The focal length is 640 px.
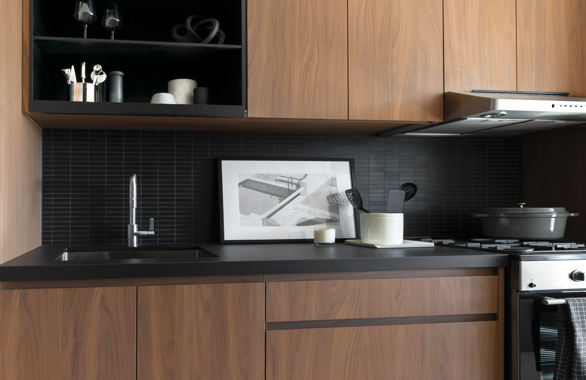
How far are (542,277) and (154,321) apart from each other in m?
1.38

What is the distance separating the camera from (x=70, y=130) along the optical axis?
9.70 feet

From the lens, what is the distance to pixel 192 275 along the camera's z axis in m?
2.16

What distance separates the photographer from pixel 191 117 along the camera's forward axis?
2617mm

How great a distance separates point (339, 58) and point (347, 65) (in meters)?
0.05

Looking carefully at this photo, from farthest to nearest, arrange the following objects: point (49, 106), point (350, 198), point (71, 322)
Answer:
point (350, 198)
point (49, 106)
point (71, 322)

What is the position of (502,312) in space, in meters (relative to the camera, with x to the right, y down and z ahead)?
(0.79, 0.46, 2.36)

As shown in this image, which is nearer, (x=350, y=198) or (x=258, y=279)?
(x=258, y=279)

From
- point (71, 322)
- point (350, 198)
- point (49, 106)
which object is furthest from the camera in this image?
point (350, 198)

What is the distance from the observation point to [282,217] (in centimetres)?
306

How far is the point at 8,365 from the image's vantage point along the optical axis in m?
2.06

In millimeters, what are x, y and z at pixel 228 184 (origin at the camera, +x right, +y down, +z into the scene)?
(-300, -27, 3037)

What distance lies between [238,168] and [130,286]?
3.46 ft

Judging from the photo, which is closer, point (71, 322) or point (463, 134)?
point (71, 322)

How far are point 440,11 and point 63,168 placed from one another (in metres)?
1.81

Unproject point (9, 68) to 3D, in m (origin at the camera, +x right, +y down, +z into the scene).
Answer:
(-0.96, -0.41, 2.22)

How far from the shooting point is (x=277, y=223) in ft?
10.0

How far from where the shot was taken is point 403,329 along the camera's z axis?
2.29 m

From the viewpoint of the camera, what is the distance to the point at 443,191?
10.7 ft

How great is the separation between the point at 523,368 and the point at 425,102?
3.81 feet

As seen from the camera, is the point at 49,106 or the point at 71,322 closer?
the point at 71,322

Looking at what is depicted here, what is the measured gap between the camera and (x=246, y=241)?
3007 mm

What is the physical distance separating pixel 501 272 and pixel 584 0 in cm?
140
